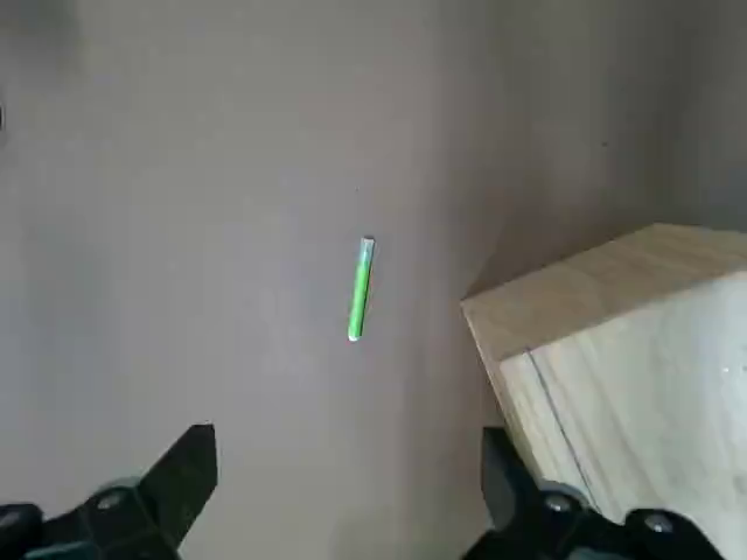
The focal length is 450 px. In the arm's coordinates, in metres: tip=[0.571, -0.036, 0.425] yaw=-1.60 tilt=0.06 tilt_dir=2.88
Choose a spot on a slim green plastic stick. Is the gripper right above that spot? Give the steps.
Slim green plastic stick: at (367, 244)
Where the gripper would land: (379, 265)
Gap right in the image ≈ -0.016 m
Gap up in the image ≈ 0.028 m
Image right, in the arm's axes = (cos(yaw), sin(yaw)) = (cos(-1.60), sin(-1.60)) = (-0.029, -1.000)
Image up, in the arm's axes = (-sin(yaw), cos(yaw)) = (1.000, -0.029)
Move = gap right · image right + gap up · image up = -0.016 · (-0.029, -1.000) + 0.028 · (1.000, -0.029) = (0.028, 0.015) m
Goal = tip + move = (0.571, -0.036) + (0.028, 0.015) = (0.599, -0.021) m
Distance to move = √(0.028² + 0.015²) = 0.032 m
Lined up (within 0.02 m)? 0.032 ≥ 0.02, so no
